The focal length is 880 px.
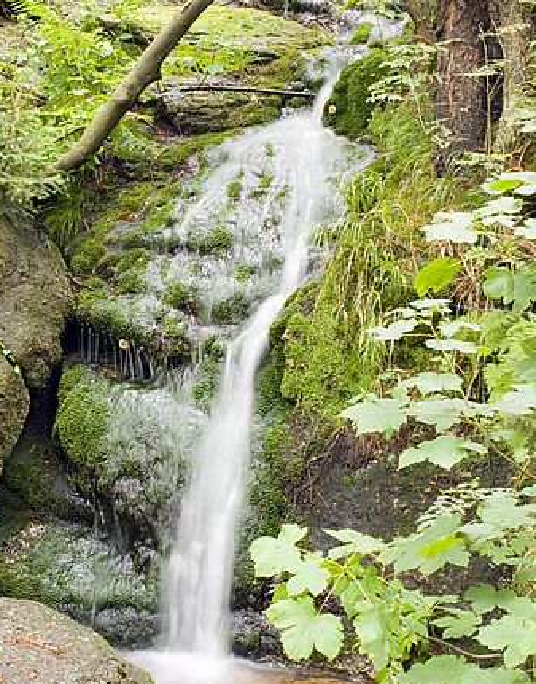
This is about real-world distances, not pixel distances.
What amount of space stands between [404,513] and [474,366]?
84cm

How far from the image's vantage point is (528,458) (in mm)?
2430

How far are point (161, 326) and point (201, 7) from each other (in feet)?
6.49

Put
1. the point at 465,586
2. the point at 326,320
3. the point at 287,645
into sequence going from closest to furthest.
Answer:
the point at 287,645, the point at 465,586, the point at 326,320

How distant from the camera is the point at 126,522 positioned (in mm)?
5113

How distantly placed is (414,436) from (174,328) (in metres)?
1.80

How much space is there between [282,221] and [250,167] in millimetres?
723

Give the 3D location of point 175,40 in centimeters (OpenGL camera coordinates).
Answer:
(-59, 193, -560)

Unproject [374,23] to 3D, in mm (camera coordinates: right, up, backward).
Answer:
(979, 2931, -8031)

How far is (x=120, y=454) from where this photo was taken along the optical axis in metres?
5.15

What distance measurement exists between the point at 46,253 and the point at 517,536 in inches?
163

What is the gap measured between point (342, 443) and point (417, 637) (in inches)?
72.8

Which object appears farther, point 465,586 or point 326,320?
point 326,320

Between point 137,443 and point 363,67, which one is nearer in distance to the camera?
point 137,443

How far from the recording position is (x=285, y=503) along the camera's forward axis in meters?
4.77

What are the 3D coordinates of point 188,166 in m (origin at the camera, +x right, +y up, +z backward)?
(-0.60, 1.33, -6.68)

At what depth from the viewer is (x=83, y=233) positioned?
20.4 feet

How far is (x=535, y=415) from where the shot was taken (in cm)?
214

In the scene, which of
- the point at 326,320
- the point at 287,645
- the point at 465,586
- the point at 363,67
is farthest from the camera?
the point at 363,67

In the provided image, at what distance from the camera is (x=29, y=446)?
5511 millimetres

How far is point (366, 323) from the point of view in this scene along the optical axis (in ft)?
15.5

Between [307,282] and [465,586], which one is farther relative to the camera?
[307,282]

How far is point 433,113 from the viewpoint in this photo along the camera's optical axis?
5.47m
